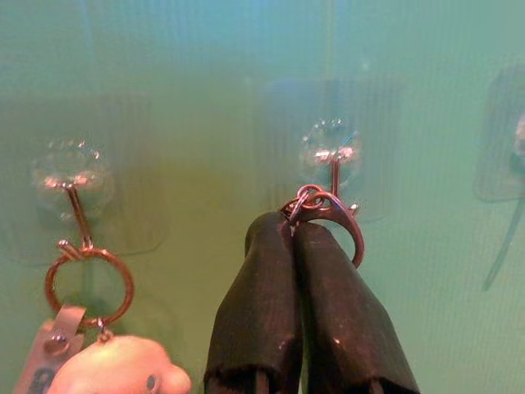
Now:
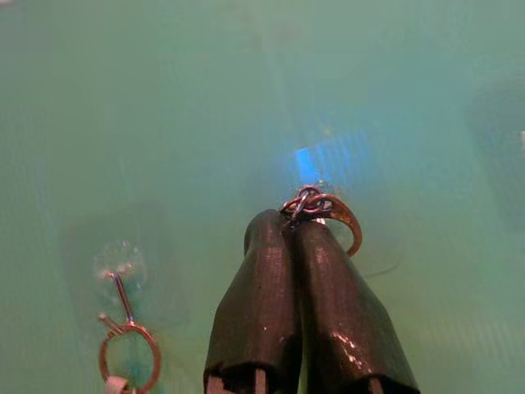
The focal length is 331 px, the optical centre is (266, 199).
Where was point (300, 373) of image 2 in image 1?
on the gripper
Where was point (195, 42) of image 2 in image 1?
out of view
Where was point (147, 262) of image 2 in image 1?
[115, 173]
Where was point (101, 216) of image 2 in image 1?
[46, 101]
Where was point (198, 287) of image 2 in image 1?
[181, 211]
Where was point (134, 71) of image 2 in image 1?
out of view
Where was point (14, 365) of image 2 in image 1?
out of view
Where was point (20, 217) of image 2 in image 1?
out of view
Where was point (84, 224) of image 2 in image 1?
[18, 109]
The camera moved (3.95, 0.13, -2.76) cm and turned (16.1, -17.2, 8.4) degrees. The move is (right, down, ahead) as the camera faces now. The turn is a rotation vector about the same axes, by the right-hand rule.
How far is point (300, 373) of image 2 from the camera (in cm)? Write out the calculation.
Same point in image 1: it moves with the camera, so can't triangulate
Depth by eye ≈ 6.5 cm
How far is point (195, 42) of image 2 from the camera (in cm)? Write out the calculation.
Same point in image 1: out of view, so can't triangulate
Depth by eye ≈ 14.8 cm
